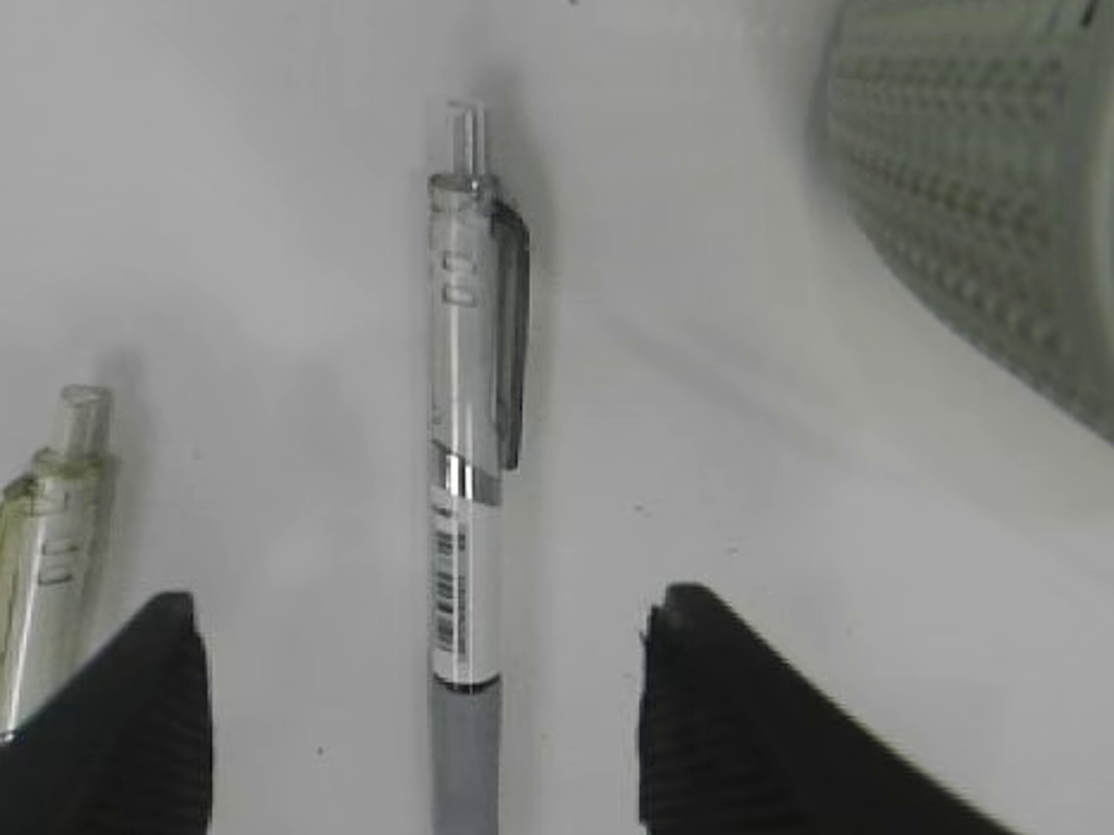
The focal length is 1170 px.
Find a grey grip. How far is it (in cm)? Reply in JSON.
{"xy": [466, 783], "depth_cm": 20.0}
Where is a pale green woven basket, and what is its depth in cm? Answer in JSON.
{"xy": [1000, 137], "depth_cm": 10.9}
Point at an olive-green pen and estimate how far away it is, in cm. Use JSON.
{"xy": [41, 568], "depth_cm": 18.4}
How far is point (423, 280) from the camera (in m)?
0.19
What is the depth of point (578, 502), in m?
0.20
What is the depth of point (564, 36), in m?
0.18
